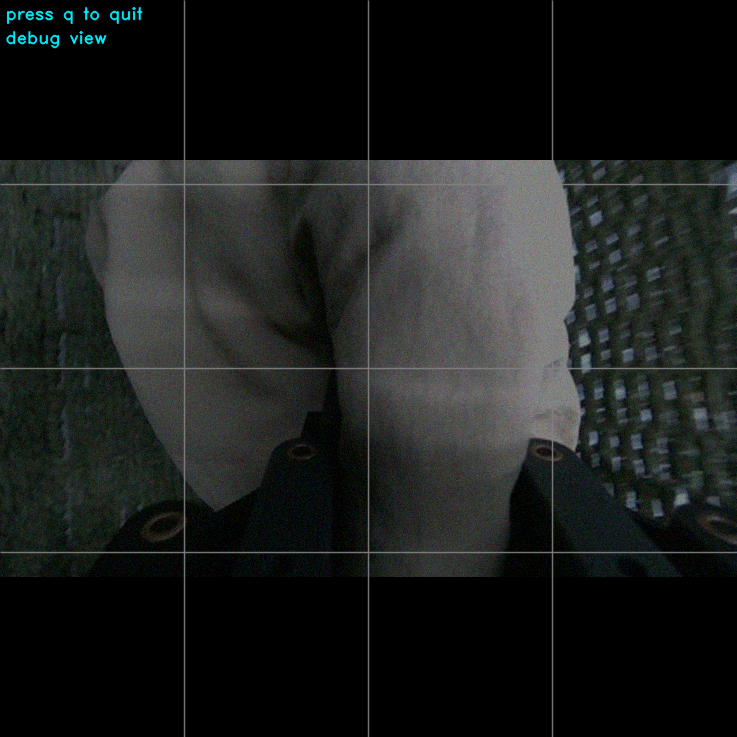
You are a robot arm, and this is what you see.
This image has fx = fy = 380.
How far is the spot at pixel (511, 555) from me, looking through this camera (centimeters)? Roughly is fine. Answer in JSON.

{"answer_cm": 7}

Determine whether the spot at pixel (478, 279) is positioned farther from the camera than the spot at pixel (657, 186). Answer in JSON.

{"answer": false}

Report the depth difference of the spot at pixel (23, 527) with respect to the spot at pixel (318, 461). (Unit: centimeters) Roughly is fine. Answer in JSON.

{"answer_cm": 7}

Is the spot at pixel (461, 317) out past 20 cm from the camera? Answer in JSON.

{"answer": false}

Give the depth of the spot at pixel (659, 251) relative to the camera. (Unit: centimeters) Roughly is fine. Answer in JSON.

{"answer_cm": 18}

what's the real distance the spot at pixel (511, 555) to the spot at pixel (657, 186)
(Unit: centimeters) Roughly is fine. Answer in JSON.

{"answer_cm": 20}

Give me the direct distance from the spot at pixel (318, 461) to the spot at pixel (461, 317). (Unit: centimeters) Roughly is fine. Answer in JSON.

{"answer_cm": 4}

